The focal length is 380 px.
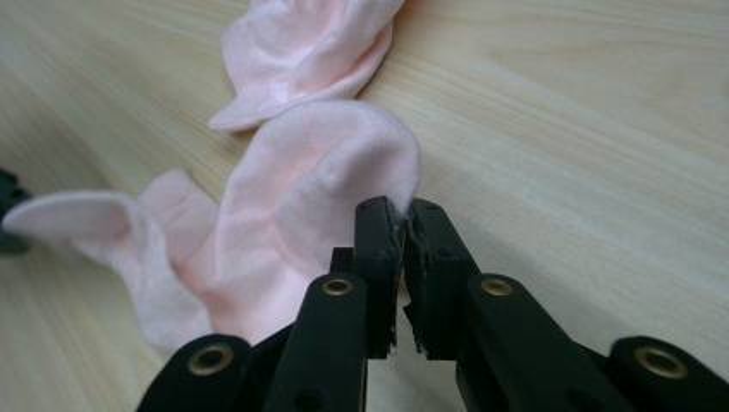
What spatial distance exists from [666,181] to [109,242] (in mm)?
201

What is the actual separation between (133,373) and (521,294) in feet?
0.46

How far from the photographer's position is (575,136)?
0.13m

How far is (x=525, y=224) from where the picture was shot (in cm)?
11.9

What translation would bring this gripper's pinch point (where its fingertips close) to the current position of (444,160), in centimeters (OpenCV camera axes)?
(2.1, -2.3, 2.4)

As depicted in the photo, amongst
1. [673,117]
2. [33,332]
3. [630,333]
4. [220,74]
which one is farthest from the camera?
[220,74]

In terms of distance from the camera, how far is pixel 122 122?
20.2 cm

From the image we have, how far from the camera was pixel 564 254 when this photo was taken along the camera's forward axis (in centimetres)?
11.2

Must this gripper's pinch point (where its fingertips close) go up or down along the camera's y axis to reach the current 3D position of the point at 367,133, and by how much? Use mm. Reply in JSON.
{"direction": "up", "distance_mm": 25}

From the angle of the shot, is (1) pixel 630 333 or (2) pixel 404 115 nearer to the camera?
(1) pixel 630 333

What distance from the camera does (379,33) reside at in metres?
0.16

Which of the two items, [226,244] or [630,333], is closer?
[630,333]

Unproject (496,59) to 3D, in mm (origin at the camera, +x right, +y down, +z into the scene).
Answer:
(53, -59, 149)

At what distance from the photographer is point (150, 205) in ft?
0.54

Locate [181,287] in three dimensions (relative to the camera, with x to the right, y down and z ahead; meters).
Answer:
(-0.057, 0.026, 0.117)

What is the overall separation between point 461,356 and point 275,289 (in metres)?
0.06

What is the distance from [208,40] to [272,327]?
0.18 meters

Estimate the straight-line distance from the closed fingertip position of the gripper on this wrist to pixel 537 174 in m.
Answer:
0.05

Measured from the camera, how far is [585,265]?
10.9 cm

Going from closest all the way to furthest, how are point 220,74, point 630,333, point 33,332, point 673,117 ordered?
point 630,333, point 673,117, point 33,332, point 220,74

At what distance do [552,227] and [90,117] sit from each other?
243 mm

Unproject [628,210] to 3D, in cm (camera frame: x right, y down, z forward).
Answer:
(8.0, 0.1, 11.2)

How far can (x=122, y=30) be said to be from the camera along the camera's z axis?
24.5 cm

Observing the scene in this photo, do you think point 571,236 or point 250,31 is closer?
point 571,236

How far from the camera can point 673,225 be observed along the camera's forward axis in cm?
10.7

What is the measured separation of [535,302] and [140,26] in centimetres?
28.2

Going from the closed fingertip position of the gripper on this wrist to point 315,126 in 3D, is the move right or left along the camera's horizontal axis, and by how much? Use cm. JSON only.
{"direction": "left", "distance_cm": 2.2}
